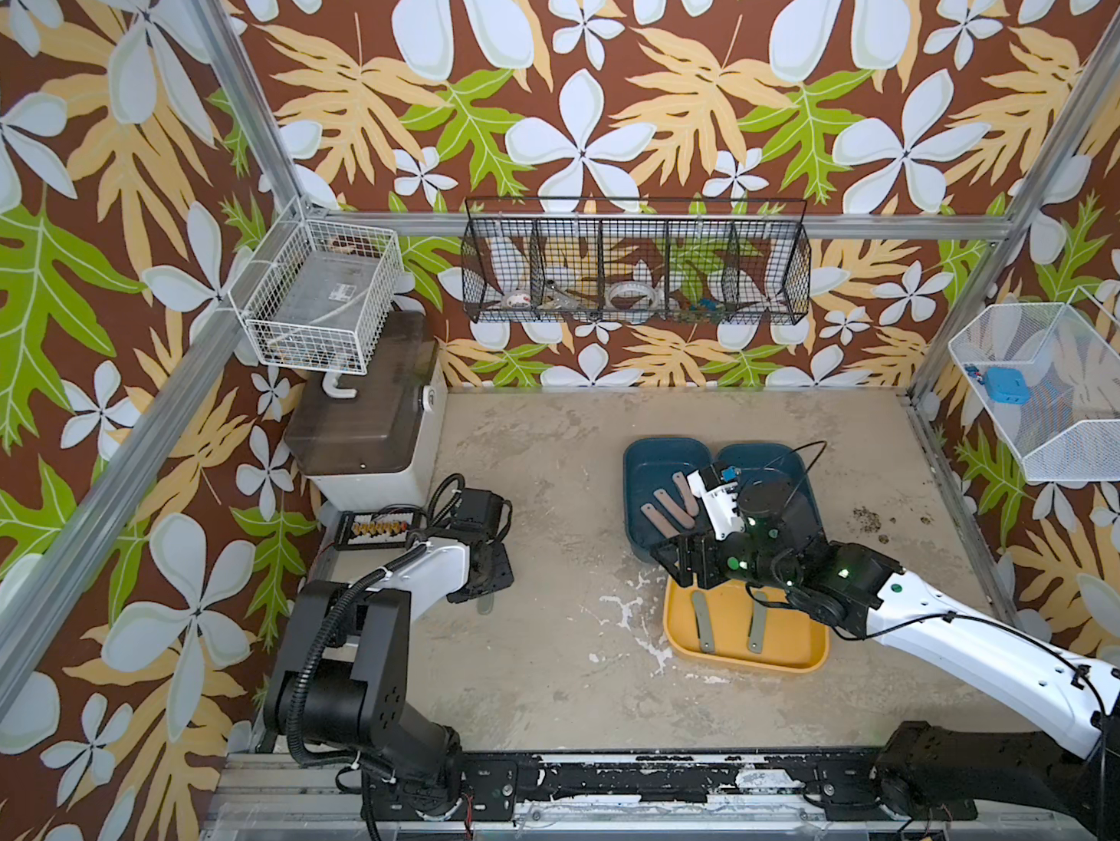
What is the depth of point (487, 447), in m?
1.133
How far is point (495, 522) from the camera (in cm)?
79.7
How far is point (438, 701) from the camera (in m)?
0.829
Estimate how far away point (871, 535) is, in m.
1.009
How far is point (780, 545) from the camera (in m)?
0.588
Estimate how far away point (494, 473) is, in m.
1.094
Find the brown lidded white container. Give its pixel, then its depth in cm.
(379, 437), 87.8 cm
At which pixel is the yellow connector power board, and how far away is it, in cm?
(355, 529), 98.7 cm
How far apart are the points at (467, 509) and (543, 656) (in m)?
0.273
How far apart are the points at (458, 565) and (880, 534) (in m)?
0.748
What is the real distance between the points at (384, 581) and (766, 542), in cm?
38.0
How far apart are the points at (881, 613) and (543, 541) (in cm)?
61.3
